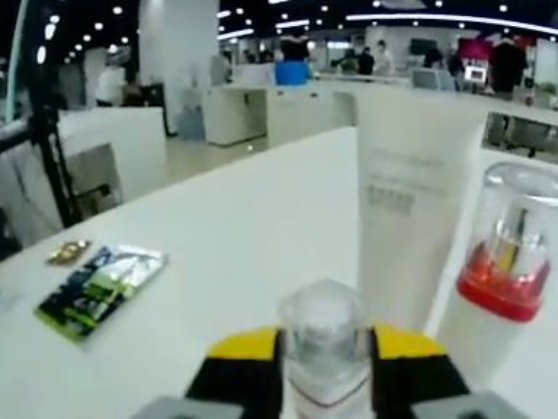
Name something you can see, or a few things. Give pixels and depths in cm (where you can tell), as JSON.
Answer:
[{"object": "tall white tube", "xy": [411, 213], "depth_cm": 11.9}, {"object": "small clear-capped bottle", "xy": [327, 378]}, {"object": "red-collared bottle", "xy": [507, 269], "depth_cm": 8.3}]

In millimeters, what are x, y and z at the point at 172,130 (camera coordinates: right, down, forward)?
(-1625, -1147, 4253)

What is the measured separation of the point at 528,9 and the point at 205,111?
5.966 metres

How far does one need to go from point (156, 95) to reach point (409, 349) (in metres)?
4.782

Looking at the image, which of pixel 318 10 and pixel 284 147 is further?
pixel 318 10

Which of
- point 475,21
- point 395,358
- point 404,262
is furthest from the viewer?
point 475,21

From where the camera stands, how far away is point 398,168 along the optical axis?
11.9 cm

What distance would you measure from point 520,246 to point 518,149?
3227 mm

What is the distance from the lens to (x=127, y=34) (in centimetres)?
432.3

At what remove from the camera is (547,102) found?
2.017 metres

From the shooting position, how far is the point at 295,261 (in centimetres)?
32.7

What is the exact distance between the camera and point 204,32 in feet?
13.326

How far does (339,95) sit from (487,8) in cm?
453.5

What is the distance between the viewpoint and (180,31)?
12.533 feet

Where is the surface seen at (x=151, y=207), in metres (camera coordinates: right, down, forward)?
(-0.215, -0.002, 0.482)

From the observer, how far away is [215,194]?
51.5 centimetres

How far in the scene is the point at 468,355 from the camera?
3.85 inches

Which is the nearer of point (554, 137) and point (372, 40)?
point (554, 137)
